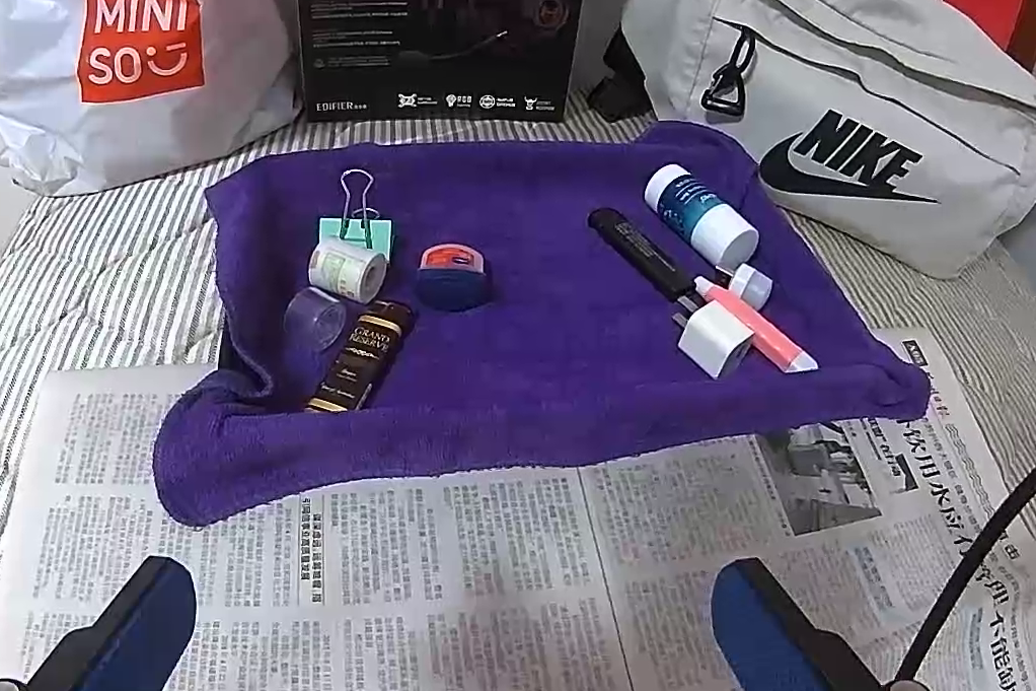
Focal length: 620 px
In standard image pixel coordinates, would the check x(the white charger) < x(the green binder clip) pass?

No.

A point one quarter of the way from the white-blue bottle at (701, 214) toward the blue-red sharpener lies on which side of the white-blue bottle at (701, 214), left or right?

Left.

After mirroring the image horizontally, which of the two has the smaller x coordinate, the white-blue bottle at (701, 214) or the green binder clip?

The white-blue bottle.

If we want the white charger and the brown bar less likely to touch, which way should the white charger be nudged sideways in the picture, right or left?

Right.

